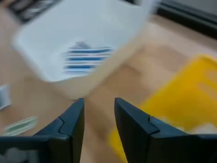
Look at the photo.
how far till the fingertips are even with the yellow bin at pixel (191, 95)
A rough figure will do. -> The yellow bin at pixel (191, 95): 3 in.
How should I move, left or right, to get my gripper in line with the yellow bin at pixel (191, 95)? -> Pretty sure it's right.
